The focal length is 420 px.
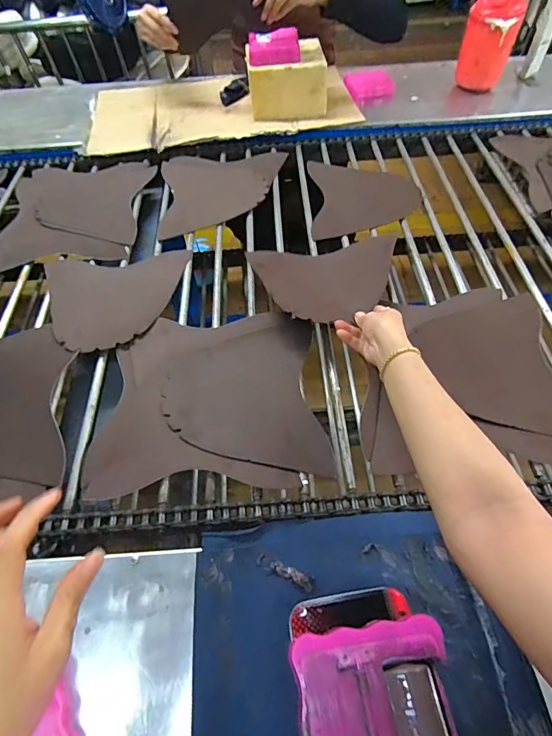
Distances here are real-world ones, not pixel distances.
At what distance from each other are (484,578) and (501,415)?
30.3 cm

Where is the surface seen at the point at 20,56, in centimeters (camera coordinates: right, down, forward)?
(-80.5, -98.2, 133.6)

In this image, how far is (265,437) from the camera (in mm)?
556

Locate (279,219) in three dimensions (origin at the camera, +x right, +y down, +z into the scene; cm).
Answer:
(0.7, -28.5, 81.6)

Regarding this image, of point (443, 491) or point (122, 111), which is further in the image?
point (122, 111)

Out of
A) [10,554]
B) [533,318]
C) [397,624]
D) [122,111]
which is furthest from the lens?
[122,111]

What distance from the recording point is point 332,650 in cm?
29.7

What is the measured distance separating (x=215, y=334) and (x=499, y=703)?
531 millimetres

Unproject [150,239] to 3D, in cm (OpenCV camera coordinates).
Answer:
(-24.9, -25.6, 84.5)

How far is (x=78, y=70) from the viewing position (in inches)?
55.20

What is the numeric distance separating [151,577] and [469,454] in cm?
34.3

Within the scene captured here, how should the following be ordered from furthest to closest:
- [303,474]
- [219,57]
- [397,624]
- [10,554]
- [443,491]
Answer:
[219,57] → [303,474] → [443,491] → [397,624] → [10,554]

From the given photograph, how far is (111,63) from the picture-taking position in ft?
4.557

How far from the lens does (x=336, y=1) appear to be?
1037 mm

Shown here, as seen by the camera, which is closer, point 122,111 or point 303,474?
point 303,474

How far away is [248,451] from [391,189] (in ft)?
2.054

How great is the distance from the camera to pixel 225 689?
39.1 centimetres

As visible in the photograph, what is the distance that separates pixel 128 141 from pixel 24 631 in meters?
0.988

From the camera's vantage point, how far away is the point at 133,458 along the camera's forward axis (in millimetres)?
538

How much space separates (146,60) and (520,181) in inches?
48.46

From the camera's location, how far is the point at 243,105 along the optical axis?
39.43 inches

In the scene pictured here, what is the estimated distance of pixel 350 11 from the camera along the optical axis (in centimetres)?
103.9

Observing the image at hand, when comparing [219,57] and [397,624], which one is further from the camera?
[219,57]
